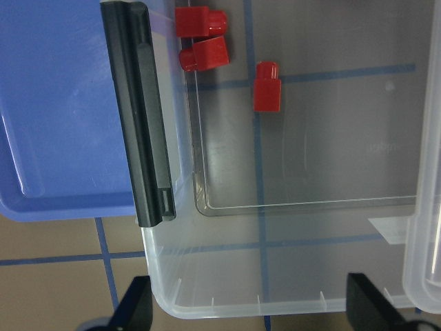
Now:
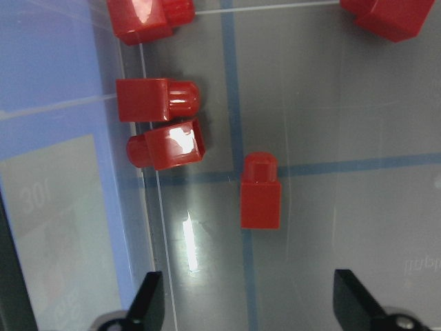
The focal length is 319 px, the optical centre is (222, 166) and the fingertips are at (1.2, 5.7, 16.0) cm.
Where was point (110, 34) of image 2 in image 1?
out of view
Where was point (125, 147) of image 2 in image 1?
[177, 57]
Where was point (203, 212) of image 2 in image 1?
[226, 108]
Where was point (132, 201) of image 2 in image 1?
[180, 98]
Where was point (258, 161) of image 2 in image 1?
[266, 64]
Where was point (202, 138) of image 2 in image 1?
[228, 51]
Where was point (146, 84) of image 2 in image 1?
[193, 10]
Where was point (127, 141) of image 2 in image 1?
[179, 53]
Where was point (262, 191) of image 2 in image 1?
[268, 84]
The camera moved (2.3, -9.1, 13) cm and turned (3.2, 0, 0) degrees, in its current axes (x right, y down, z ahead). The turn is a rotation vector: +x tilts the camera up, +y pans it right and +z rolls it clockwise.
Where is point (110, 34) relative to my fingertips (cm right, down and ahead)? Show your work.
Match in image 1: out of view, so can't triangulate
Estimated depth ≈ 24.3 cm
Right of the camera = (x - centre x) * depth / focal length = (110 - 222) * 24.3 / 319 = -8.5 cm
Down from the camera = (y - centre y) * depth / focal length = (34 - 166) * 24.3 / 319 = -10.1 cm
Offset = (right, down, depth) - fingertips = (-8.5, -10.1, 24.3) - (1.2, 5.7, 16.0) = (-9.7, -15.8, 8.3) cm
If I closed now, would that point be between the fingertips? no
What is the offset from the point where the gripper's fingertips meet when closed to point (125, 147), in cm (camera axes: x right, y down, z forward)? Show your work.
Match in image 1: (177, 57)
Lens distortion: small
With the camera's turn undone = (177, 57) rotated by (-3.2, 0, 0) degrees = (178, 77)
Shift in y = 77 - 147 = -70 px
Pixels from centre = 77 - 166 = -89 px
Depth = (focal length * move down - pixels from centre * move ahead) / shift = (319 * (-9.1) - (-89) * 13) / (-70) = (-2902.9 - (-1157)) / (-70) = -1745.9 / (-70) = 24.9 cm
Right of the camera = (x - centre x) * depth / focal length = (125 - 222) * 24.9 / 319 = -7.6 cm
Down from the camera = (y - centre y) * depth / focal length = (147 - 166) * 24.9 / 319 = -1.5 cm
Offset = (right, down, depth) - fingertips = (-7.6, -1.5, 24.9) - (1.2, 5.7, 16.0) = (-8.8, -7.2, 8.9) cm
If I closed now, would that point be between the fingertips? no
